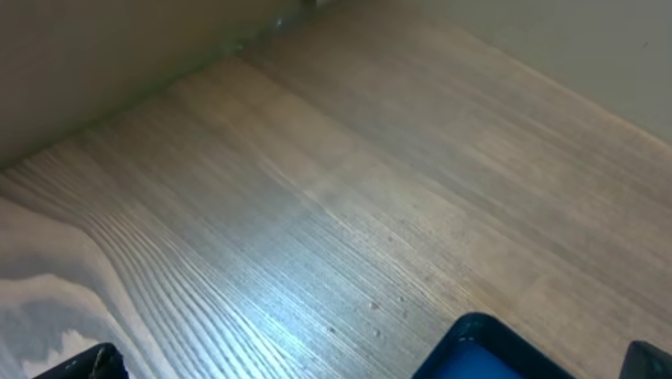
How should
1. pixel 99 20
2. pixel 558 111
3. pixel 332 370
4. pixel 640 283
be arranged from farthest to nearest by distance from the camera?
pixel 558 111 → pixel 99 20 → pixel 640 283 → pixel 332 370

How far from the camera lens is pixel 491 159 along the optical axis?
0.551 m

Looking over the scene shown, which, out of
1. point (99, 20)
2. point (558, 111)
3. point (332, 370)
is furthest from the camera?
point (558, 111)

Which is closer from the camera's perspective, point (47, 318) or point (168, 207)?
point (47, 318)

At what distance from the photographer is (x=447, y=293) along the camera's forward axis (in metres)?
0.446

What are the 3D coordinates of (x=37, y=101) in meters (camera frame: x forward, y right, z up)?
(0.529, -0.305, 0.090)

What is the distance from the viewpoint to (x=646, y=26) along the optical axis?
20.43 inches

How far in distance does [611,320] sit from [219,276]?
1.183ft

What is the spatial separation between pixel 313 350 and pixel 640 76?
1.587ft

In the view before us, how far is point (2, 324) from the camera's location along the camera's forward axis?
0.427 metres

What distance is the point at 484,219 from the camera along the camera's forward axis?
0.498m

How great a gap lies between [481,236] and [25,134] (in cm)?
48.4

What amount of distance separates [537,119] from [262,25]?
0.387m

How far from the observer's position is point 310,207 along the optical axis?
0.505 meters

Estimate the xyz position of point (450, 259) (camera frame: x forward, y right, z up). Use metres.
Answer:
(0.469, 0.111, -0.068)

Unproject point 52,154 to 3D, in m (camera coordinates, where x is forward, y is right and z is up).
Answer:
(0.545, -0.298, 0.037)

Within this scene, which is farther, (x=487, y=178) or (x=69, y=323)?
(x=487, y=178)

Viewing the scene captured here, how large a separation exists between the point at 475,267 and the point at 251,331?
213 mm

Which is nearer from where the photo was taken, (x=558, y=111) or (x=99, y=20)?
(x=99, y=20)

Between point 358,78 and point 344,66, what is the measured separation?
0.030 metres

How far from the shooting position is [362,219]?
496 mm

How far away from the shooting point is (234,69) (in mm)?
642

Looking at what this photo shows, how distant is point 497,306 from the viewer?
0.438m
